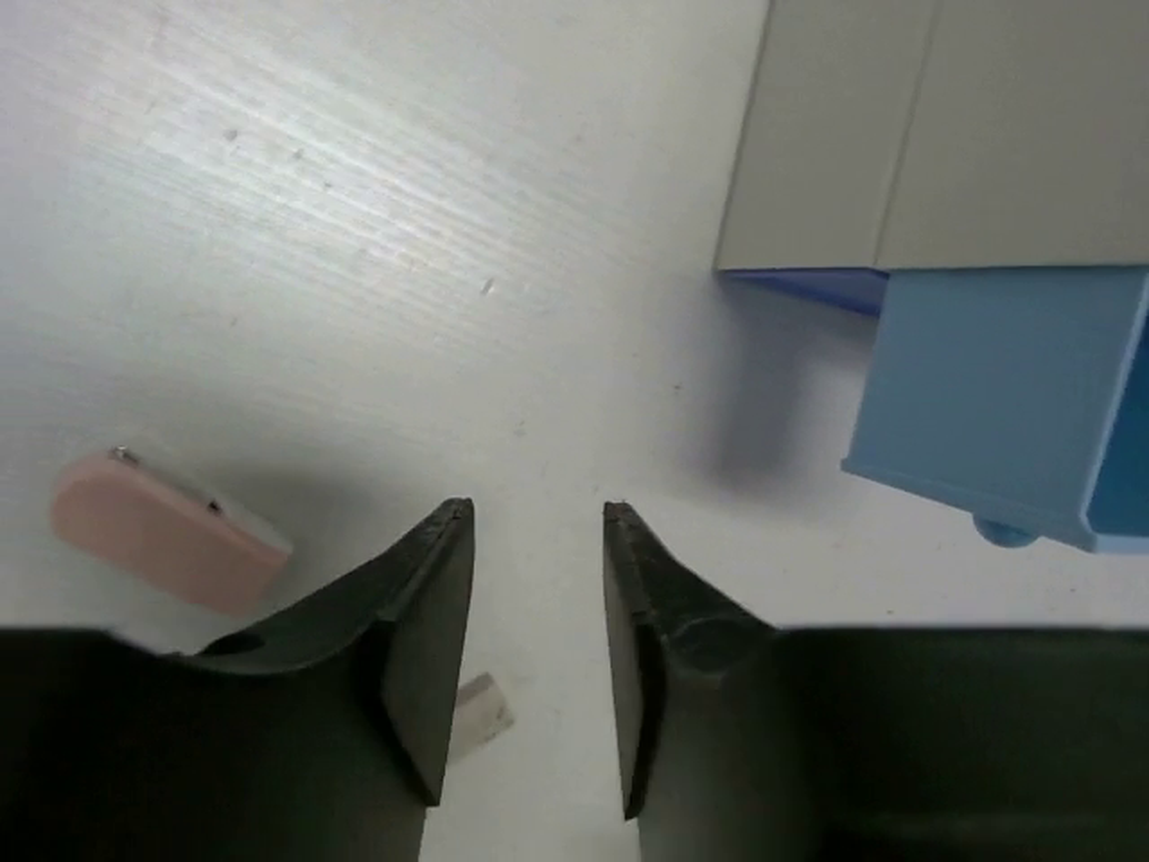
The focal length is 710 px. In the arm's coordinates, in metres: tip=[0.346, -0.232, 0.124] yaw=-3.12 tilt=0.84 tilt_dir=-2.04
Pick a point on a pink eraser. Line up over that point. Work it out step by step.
Pink eraser: pixel (192, 543)
Where the gripper would land: (402, 437)
Gap right in the image ≈ -0.067 m
Gap up in the image ≈ -0.020 m
Image right, in the arm's axes = (cos(yaw), sin(yaw)) = (cos(-3.12), sin(-3.12)) = (-1.000, -0.022)
Image up, in the arm's axes = (-sin(yaw), cos(yaw)) = (0.022, -1.000)
Move = gap right * image right + gap up * image up = -0.067 * (-1.000, -0.022) + (-0.020) * (0.022, -1.000) = (0.067, 0.021) m
New position = tip + move = (0.346, -0.232) + (0.067, 0.021) = (0.413, -0.211) m
Distance to move = sqrt(0.067^2 + 0.021^2) = 0.070 m
Lined up already (within 0.02 m)? 0.070 >= 0.02, so no
